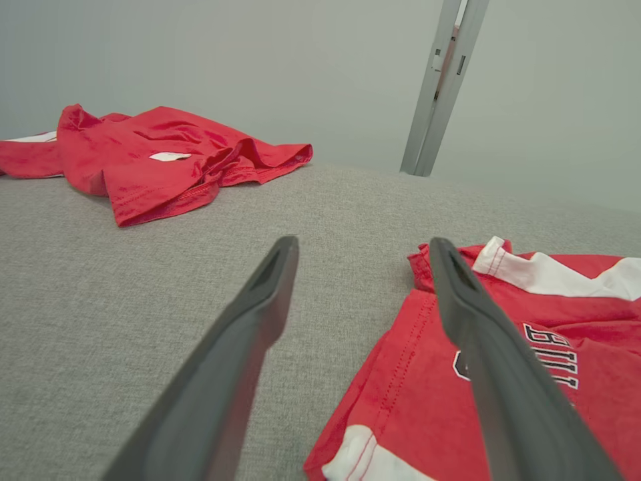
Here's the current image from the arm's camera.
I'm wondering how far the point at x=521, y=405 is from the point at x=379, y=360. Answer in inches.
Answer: 5.2 inches
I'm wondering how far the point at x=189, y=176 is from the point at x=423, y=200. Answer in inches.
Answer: 9.6 inches
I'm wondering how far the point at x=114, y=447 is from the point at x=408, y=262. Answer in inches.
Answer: 8.5 inches
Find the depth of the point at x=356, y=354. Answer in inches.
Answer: 7.9 inches
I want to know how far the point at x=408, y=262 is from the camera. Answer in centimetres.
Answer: 26.8 centimetres
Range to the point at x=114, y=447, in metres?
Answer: 0.158 metres
